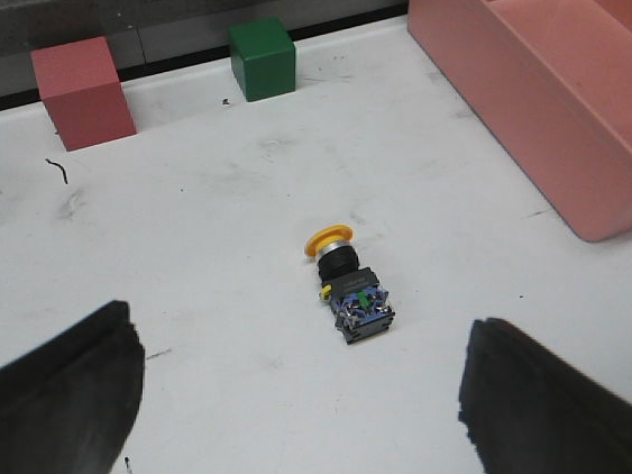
At what distance from the camera does the spot at <54, 16> appear in mm? Just the number.

441

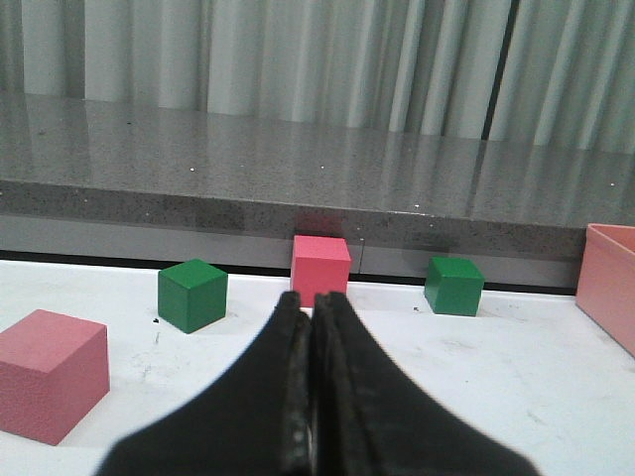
At what distance from the camera does the spot at <507, 232> appear in mm? Just the number.

590

